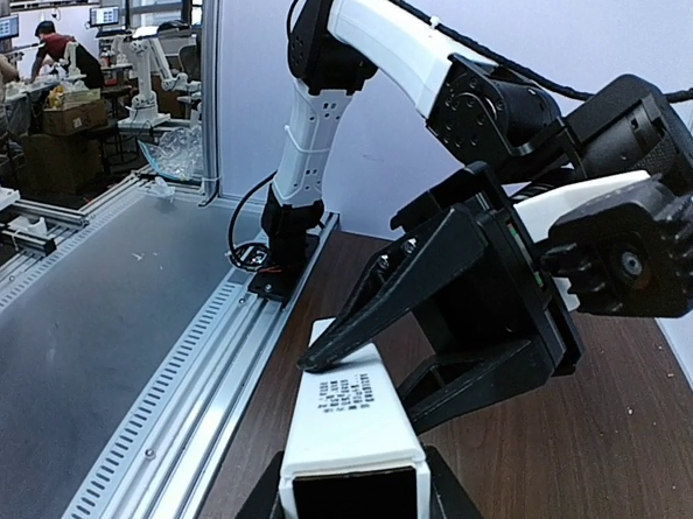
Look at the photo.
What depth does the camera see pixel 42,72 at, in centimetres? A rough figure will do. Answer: ~258 centimetres
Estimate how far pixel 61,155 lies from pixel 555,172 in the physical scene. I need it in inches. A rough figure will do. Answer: ~124 inches
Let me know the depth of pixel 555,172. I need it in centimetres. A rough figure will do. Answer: ~22 centimetres
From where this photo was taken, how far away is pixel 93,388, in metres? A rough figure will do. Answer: ~0.41 metres
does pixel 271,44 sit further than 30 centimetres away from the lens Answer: yep
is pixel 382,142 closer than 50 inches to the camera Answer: yep
